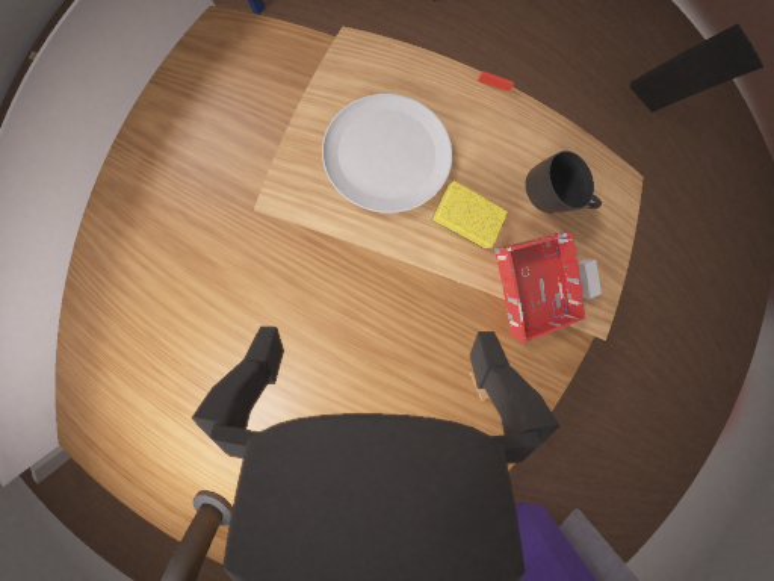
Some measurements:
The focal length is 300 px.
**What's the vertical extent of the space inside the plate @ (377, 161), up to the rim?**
1.2 cm

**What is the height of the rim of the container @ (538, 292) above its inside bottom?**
3.7 cm

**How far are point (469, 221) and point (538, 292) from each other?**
16.8 cm

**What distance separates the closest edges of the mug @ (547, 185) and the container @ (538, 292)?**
3.1 cm

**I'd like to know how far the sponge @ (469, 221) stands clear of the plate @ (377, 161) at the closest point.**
0.7 cm

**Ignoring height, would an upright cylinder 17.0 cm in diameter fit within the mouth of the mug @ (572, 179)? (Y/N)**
N

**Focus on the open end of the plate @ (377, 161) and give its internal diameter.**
17.8 cm

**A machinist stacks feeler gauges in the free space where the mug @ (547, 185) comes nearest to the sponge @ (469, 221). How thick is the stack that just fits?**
6.1 cm

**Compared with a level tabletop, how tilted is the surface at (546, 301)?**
0°

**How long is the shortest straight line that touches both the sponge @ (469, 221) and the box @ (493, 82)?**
19.9 cm

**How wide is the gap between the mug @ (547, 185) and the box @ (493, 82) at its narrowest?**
13.4 cm

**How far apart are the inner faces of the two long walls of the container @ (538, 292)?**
11.1 cm

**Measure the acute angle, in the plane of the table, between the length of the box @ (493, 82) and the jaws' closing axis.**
8°

